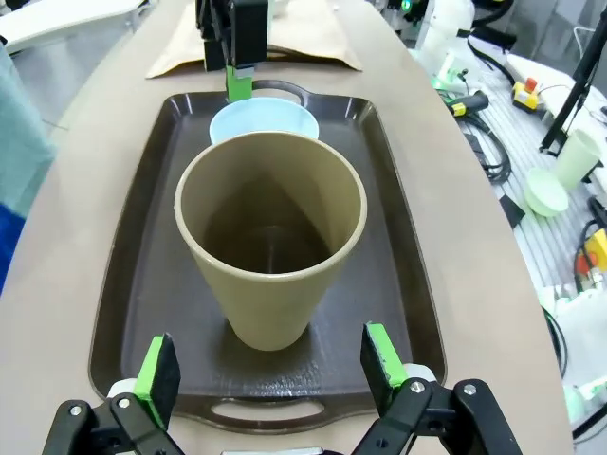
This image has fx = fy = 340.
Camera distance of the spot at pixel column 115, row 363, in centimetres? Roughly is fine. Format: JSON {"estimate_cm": 25}
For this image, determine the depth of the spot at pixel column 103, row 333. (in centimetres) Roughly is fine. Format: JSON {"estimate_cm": 25}
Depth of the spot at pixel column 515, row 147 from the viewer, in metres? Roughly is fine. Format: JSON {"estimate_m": 0.72}
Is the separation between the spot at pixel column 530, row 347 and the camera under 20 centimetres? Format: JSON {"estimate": false}
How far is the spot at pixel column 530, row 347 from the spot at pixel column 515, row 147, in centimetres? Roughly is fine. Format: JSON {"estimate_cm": 62}
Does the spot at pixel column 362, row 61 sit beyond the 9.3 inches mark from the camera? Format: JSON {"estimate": true}
